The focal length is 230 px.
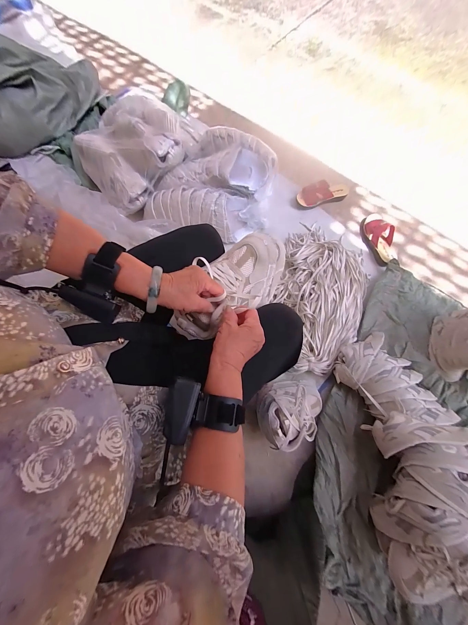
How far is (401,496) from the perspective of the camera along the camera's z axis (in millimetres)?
550

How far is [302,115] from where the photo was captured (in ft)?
5.292

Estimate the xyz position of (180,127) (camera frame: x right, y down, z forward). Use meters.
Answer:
(-0.203, -0.701, 0.872)

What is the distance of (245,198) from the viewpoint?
2.826 ft

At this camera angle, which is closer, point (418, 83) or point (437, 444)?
point (437, 444)

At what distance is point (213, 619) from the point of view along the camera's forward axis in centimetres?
17.4

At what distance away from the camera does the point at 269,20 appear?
1404mm

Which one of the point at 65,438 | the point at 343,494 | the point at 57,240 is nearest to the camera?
the point at 65,438

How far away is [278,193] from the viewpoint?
969 millimetres

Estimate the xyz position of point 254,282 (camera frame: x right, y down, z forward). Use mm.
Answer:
(39, -56, 436)

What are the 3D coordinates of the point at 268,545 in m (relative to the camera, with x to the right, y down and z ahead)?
(0.075, 0.510, 0.503)

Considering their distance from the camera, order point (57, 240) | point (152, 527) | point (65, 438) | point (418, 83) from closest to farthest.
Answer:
point (65, 438), point (152, 527), point (57, 240), point (418, 83)

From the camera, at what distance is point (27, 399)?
0.550 feet

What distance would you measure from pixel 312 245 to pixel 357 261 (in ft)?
0.589

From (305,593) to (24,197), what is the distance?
75.9 centimetres

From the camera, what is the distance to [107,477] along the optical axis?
172mm

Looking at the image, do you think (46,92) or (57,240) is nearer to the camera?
(57,240)

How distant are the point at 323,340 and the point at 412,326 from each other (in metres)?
0.380

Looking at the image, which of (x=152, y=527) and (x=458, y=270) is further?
(x=458, y=270)

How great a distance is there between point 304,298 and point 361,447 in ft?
1.624

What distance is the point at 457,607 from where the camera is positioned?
0.618 meters

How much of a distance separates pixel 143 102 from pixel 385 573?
1.654m

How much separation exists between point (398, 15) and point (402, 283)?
6.461 ft
